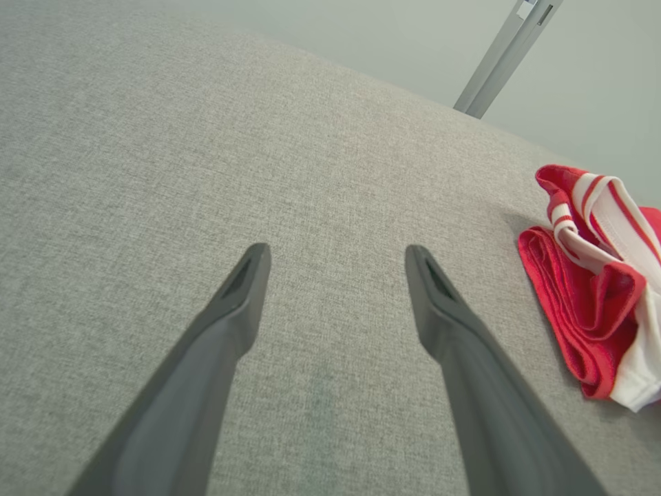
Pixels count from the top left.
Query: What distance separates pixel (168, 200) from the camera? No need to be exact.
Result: roughly 17 centimeters
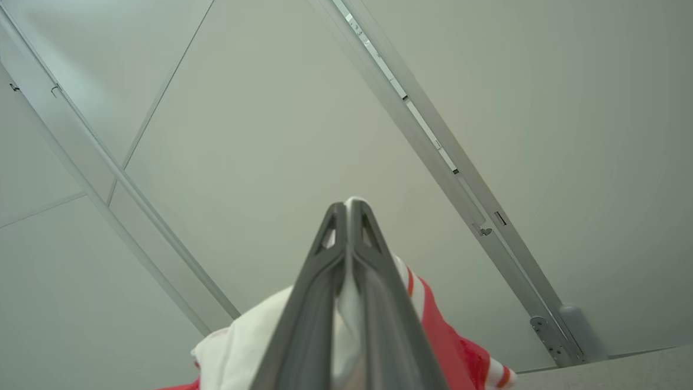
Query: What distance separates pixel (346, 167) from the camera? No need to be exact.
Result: roughly 69 centimeters
